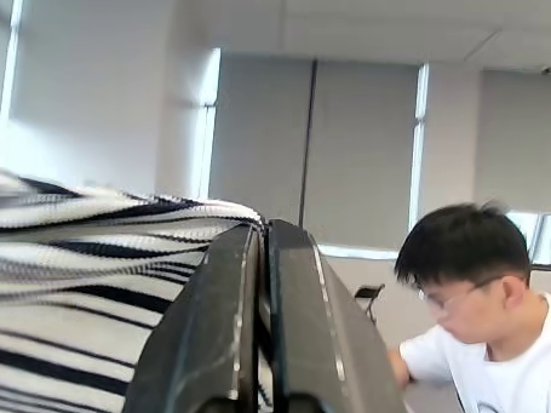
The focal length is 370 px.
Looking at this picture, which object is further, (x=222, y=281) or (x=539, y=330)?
(x=539, y=330)

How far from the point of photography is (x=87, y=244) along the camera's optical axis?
10.7cm

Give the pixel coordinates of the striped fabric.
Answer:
[17,273]

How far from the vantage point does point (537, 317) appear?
27.15 inches

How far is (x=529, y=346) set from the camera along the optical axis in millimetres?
690

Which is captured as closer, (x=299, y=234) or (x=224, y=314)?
(x=224, y=314)

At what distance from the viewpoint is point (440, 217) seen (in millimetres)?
713

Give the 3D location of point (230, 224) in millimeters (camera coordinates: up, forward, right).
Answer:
(-5, 104, -13)

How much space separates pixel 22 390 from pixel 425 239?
0.689 metres

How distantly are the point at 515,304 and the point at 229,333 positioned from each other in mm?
775

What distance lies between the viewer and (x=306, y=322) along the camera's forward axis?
0.062 meters

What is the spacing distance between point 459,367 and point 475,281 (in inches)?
11.15

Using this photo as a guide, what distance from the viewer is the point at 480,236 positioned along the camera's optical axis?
0.669m

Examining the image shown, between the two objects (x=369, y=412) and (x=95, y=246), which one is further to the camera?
(x=95, y=246)

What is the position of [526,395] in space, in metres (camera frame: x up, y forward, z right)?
(-0.338, 0.663, 0.448)

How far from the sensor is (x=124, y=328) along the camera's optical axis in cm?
10.8

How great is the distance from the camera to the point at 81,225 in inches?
4.27

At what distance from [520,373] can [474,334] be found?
0.334 feet
